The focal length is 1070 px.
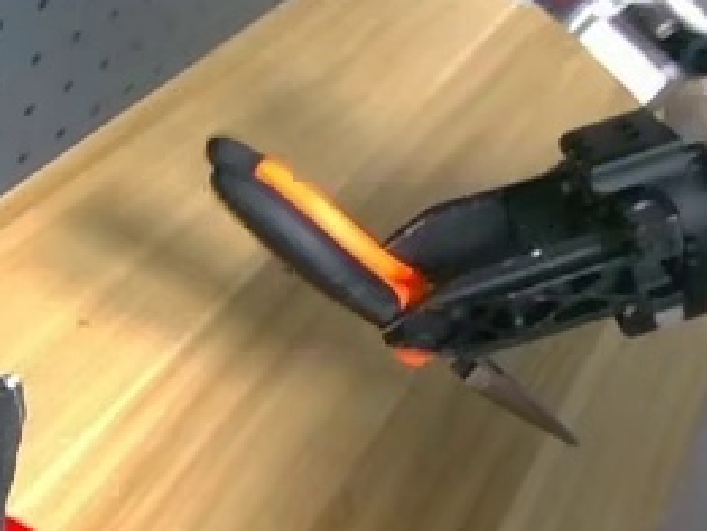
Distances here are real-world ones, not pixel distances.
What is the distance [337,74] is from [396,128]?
45 millimetres

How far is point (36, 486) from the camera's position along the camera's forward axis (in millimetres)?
334

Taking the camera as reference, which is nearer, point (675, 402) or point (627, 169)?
point (627, 169)

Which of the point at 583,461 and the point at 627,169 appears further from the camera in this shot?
the point at 583,461

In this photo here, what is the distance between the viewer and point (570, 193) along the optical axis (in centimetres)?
32.0

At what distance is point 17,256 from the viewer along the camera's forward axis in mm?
394

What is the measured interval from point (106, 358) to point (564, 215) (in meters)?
0.17

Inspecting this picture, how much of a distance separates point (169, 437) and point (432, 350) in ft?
0.32

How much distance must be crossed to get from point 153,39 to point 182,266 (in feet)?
0.40

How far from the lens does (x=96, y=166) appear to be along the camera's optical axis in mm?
441

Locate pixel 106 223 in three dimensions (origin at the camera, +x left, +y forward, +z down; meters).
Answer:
(0.099, 0.422, -0.017)

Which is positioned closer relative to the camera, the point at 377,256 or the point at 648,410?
the point at 377,256

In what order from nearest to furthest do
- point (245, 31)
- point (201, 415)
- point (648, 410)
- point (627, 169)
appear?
point (627, 169) < point (201, 415) < point (648, 410) < point (245, 31)

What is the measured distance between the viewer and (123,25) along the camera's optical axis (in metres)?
0.45

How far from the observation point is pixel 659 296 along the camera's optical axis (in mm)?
317

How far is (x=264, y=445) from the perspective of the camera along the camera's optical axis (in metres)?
0.37

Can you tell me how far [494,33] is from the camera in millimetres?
639

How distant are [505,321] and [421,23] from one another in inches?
13.30

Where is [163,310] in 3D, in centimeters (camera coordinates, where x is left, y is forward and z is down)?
(7.2, 39.9, 1.7)

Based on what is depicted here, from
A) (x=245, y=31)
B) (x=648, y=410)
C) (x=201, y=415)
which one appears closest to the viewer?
(x=201, y=415)

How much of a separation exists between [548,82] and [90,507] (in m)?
0.39

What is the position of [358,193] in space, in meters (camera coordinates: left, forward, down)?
(-0.001, 0.486, -0.032)

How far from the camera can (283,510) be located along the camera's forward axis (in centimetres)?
35.6
